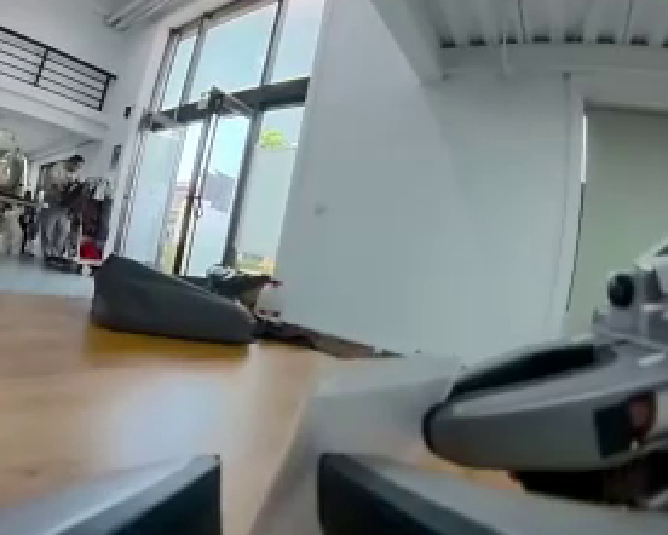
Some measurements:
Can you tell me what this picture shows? It shows a gripper's view across a wooden surface with a dark wedge-shaped item on it, another gray mechanical part on the right, and a bright white room with tall glass doors and a person in the background.
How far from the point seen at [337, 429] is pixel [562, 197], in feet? about 9.3 feet
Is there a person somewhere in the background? Yes, someone is standing in the background on the left.
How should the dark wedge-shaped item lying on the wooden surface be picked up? Approach it slowly, close the gripper gently around its thinner end, and check the grip is secure before lifting.
